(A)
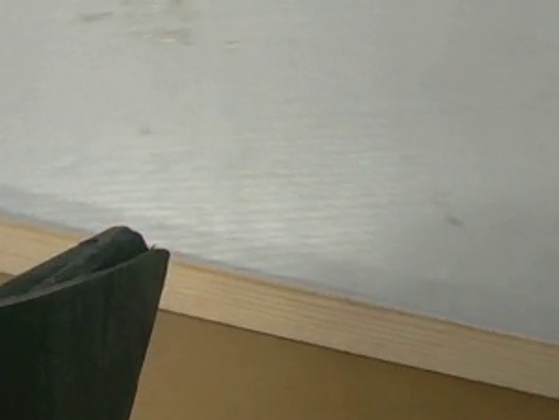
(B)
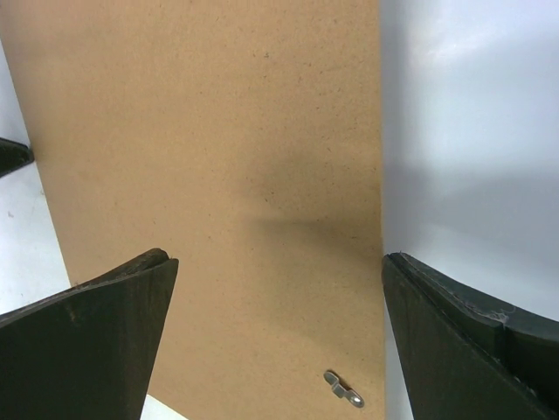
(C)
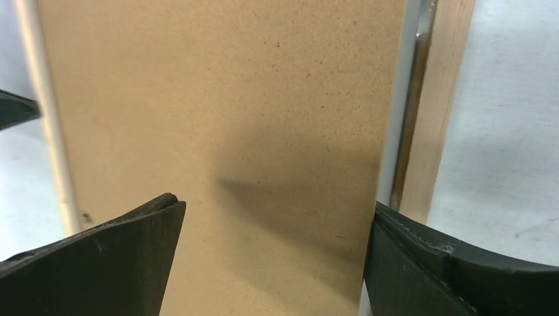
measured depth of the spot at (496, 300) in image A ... 24.9 centimetres
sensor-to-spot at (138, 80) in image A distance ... 27.1 centimetres
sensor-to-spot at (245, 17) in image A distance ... 26.7 centimetres
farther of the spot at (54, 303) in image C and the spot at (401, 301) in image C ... the spot at (401, 301) in image C
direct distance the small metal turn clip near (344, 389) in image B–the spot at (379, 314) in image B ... 5.4 centimetres
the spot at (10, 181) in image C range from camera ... 37.6 centimetres
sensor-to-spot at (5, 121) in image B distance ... 32.9 centimetres
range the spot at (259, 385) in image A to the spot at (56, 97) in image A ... 11.4 centimetres
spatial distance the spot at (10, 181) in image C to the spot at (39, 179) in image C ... 6.7 centimetres
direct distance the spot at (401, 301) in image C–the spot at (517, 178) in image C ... 12.0 centimetres
